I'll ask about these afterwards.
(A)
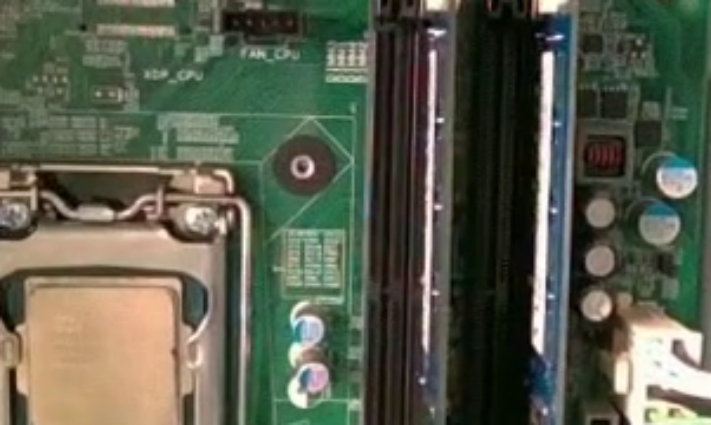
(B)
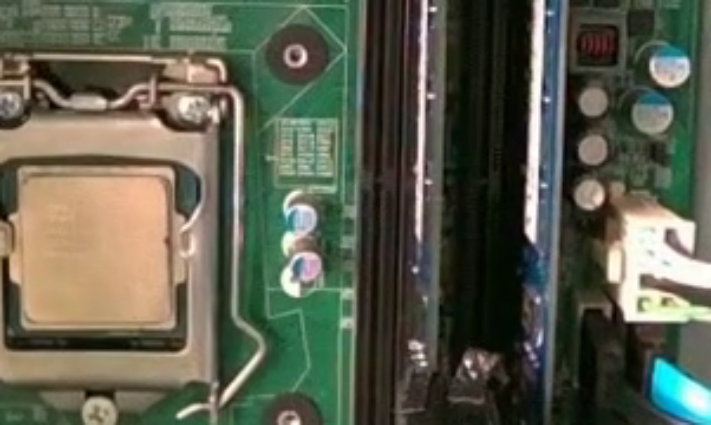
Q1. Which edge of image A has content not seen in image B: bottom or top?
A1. top

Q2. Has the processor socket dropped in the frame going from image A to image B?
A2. no

